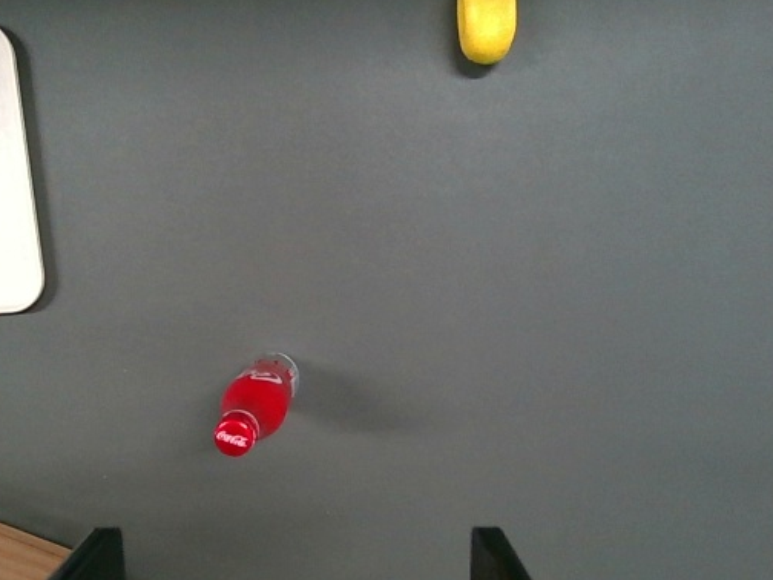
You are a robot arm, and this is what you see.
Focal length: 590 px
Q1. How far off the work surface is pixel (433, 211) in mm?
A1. 0 mm

